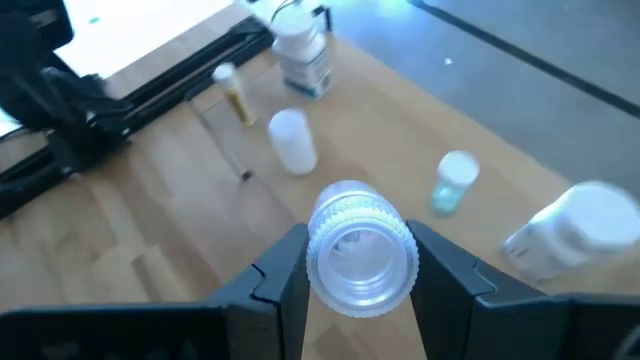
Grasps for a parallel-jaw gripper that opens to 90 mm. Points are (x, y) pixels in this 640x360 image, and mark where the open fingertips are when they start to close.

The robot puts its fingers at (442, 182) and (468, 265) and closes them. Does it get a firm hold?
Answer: No

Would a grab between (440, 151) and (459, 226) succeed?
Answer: Yes

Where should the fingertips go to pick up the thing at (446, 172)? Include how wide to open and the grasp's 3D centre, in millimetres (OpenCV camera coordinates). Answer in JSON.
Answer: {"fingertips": [[421, 174], [479, 200]], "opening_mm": 48, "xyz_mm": [97, 5, 256]}

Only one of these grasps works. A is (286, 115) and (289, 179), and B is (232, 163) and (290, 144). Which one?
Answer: A

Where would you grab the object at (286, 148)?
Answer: [[265, 155], [322, 136]]

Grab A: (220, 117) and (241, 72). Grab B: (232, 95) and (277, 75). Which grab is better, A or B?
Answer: A

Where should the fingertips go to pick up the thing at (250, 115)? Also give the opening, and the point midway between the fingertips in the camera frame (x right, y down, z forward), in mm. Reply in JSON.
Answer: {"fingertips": [[215, 96], [253, 93]], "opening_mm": 39, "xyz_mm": [-92, -85, 320]}

